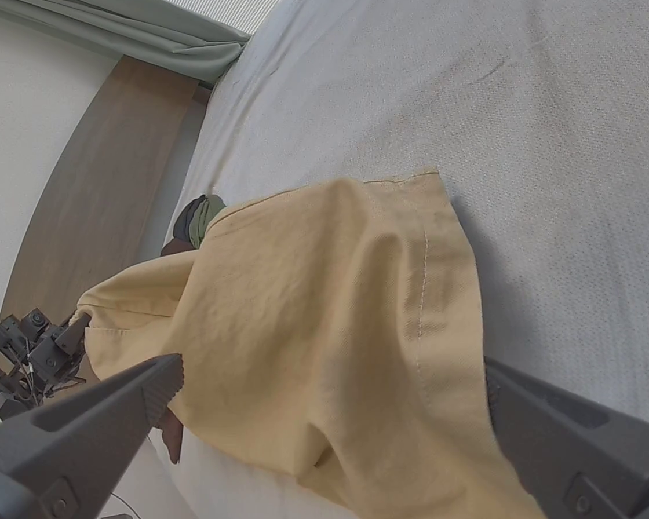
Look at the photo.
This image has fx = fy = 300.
Between the spot at pixel <208, 356> and the spot at pixel <332, 116>, the nearer to the camera turns out to be the spot at pixel <208, 356>.
Comparing the spot at pixel <150, 10> and the spot at pixel <513, 98>, the smaller distance from the camera belongs to the spot at pixel <513, 98>.
Seen from the camera, the spot at pixel <88, 273> lies further off than the spot at pixel <223, 158> by about 18.7 centimeters.
The estimated depth of the spot at pixel <121, 28> from the camera is 82.5 centimeters.
